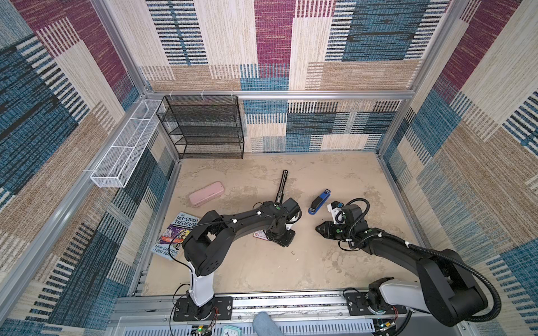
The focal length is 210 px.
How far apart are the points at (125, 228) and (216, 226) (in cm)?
51.6
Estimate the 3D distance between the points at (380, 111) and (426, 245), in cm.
66.9
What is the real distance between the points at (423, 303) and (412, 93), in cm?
86.8
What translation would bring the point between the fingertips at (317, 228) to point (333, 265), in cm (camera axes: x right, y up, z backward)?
5.1, -13.3, 5.7
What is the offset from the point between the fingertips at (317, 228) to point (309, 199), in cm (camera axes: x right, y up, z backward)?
-1.1, 10.7, -14.1
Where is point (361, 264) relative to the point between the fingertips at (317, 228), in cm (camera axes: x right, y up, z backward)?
16.4, -12.9, 5.4
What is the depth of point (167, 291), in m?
0.782
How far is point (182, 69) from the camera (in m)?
0.887
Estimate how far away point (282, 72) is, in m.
0.912
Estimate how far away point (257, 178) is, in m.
1.129
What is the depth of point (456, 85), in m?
0.765
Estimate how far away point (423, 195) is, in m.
0.948
